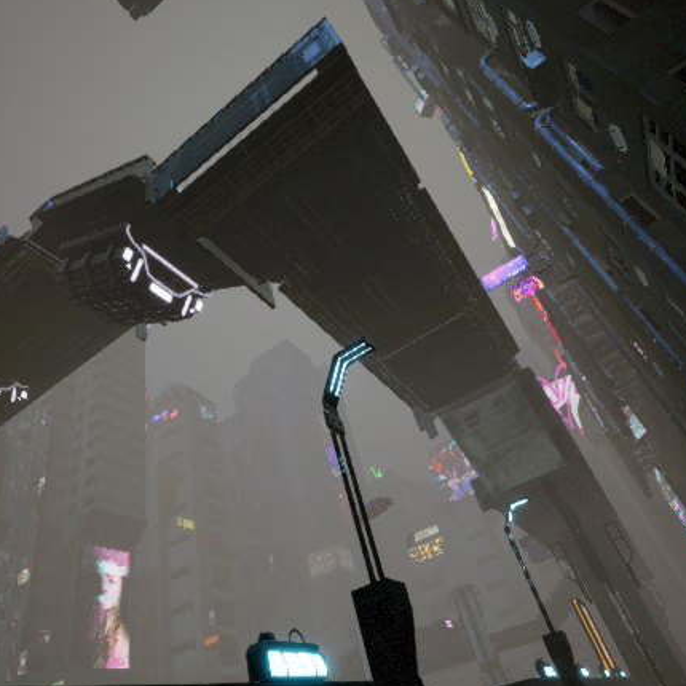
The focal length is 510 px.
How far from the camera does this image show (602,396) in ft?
125

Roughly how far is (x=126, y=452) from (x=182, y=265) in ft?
212

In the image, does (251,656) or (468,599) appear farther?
(468,599)

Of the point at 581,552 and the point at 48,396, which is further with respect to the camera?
the point at 48,396

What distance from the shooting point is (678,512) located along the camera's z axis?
44732mm

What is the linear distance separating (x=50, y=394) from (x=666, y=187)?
8135 cm

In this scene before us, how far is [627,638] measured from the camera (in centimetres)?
2585

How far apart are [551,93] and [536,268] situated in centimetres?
2815

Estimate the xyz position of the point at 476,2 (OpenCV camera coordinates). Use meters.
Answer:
(3.81, -9.95, 16.13)

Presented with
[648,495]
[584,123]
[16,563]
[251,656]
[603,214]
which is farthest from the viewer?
[16,563]

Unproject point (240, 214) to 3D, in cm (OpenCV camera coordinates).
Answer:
(-304, -368, 1485)

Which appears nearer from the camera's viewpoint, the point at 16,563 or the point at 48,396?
the point at 16,563

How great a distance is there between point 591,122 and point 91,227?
1412 centimetres

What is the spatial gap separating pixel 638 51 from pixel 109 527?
71768mm

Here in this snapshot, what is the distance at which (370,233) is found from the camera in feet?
54.6

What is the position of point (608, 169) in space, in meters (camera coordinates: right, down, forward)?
(5.78, -3.76, 12.12)

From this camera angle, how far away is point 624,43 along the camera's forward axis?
10.3m

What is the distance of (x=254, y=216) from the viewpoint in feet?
49.3

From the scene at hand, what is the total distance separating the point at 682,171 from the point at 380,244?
8.54 meters

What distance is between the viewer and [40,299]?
18623 millimetres

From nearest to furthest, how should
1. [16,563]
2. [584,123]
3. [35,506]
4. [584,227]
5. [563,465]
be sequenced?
[584,123] < [584,227] < [563,465] < [16,563] < [35,506]

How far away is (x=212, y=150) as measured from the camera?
41.7 feet

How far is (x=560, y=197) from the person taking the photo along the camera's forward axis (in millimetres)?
19306
